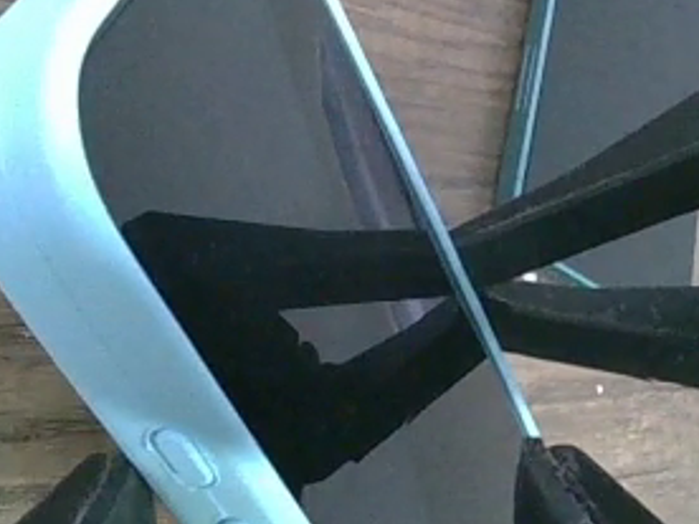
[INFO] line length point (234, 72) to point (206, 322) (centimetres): 3.0
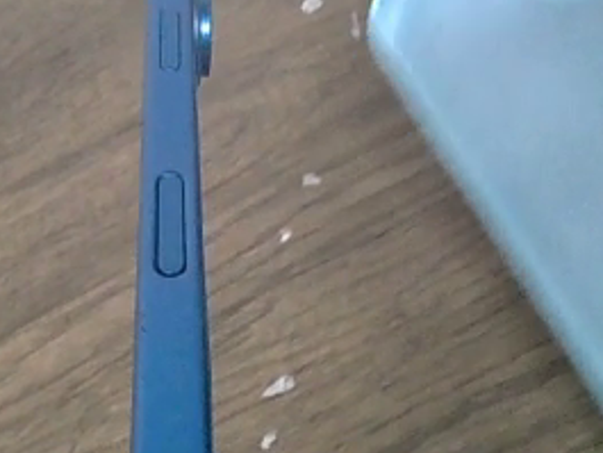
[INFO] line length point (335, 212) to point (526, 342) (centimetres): 7.6
